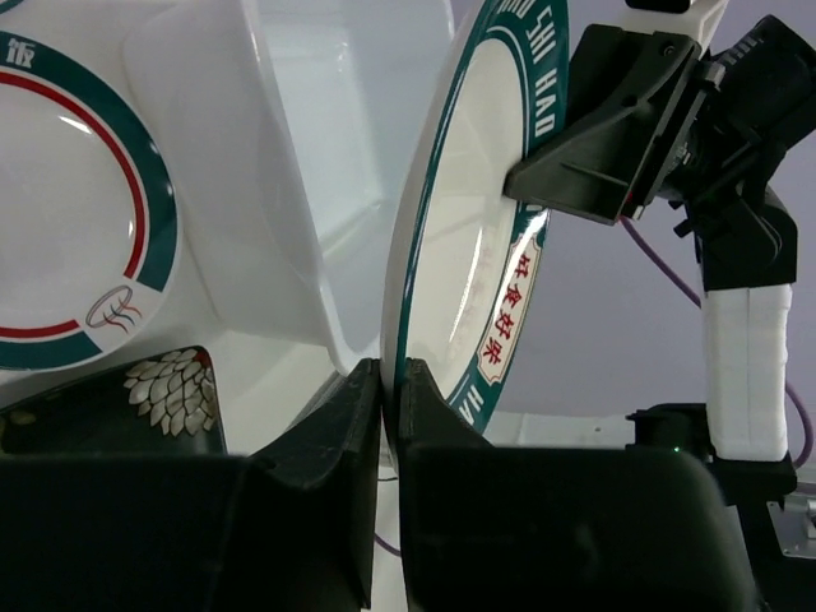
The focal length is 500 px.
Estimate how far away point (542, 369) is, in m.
0.87
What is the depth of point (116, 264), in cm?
36.7
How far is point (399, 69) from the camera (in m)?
0.67
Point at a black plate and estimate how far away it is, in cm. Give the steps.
Position in the image: (154, 404)
Edges: (22, 400), (217, 400)
Apparent size = 217 - 22 = 195 px
Physical size ≈ 14.9 cm
Distance = focal length × physical size / apparent size = 500 × 14.9 / 195 = 38.2 cm
